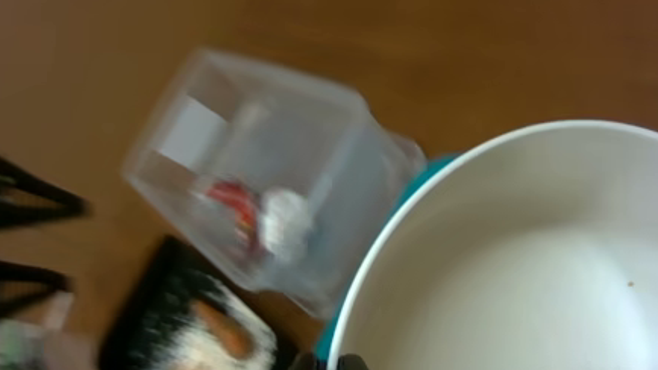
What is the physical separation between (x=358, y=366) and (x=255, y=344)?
43.7 centimetres

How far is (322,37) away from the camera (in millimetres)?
673

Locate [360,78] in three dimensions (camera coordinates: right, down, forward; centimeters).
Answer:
(3.7, -12.6, 58.5)

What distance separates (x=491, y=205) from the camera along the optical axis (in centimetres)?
12.6

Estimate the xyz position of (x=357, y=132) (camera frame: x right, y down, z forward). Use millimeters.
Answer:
(22, -42, 396)

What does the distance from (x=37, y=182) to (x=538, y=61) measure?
436 mm

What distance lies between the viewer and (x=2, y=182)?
0.366m

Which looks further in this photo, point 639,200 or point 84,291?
point 84,291

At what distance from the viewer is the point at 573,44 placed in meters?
0.428

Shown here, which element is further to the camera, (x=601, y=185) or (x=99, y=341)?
(x=99, y=341)

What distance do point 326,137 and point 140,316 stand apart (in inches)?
13.52

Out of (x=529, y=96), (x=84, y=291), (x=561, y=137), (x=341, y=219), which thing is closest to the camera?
(x=561, y=137)

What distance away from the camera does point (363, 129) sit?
1.324 feet

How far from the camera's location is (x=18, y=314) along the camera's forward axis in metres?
0.415

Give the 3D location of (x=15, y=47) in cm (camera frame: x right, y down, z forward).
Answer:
(-48.0, -21.0, 75.3)

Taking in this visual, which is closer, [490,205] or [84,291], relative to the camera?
[490,205]

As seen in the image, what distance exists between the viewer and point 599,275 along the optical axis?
0.131 meters

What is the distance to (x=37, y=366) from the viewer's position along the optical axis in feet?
2.501

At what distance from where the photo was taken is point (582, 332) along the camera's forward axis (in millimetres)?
130

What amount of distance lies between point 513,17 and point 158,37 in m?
0.616

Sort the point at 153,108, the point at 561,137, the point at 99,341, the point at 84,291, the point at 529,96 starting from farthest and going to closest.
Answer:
the point at 153,108 > the point at 84,291 > the point at 99,341 > the point at 529,96 > the point at 561,137

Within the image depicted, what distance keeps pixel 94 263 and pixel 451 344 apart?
782 millimetres

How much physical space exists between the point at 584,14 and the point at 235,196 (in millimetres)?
390
